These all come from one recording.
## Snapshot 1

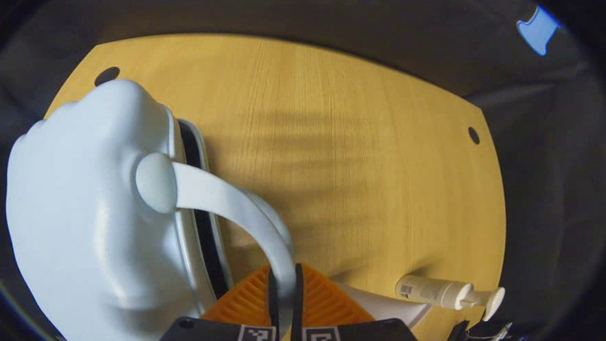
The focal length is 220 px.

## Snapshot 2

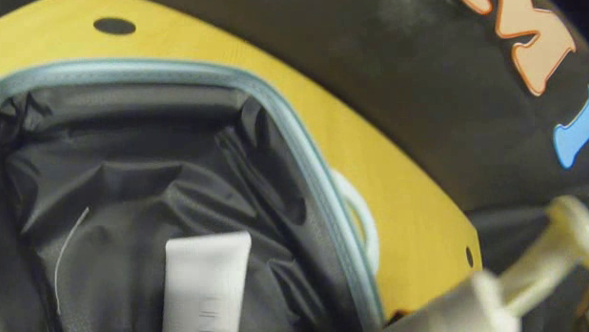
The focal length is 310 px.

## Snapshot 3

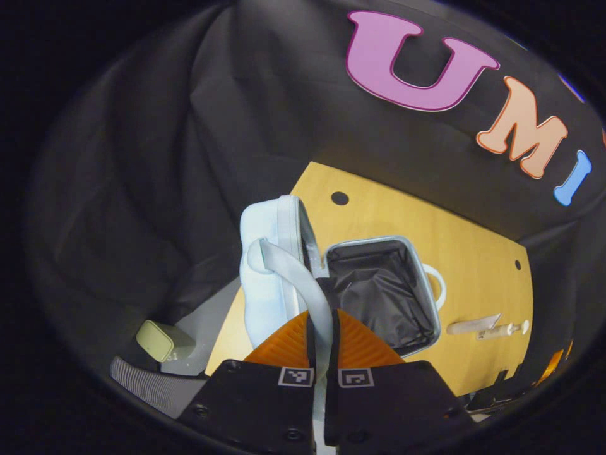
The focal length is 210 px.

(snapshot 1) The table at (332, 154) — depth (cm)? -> 30.2 cm.
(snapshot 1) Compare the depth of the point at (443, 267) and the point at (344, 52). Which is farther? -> The farther one is the point at (344, 52).
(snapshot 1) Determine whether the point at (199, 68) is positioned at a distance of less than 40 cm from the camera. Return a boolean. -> true
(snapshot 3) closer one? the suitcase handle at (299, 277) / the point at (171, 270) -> That would be the suitcase handle at (299, 277).
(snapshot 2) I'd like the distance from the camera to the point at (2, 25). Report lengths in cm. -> I'd say 21.3 cm.
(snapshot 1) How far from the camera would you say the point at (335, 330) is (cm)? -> Around 6.4 cm.
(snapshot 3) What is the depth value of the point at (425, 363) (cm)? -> About 5.9 cm.
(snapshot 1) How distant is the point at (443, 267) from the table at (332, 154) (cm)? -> Around 30.4 cm, point to point.
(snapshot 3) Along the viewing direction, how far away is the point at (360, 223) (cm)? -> Somewhere near 53.9 cm.
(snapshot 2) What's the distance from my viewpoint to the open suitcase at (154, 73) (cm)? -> Its depth is about 19.8 cm.
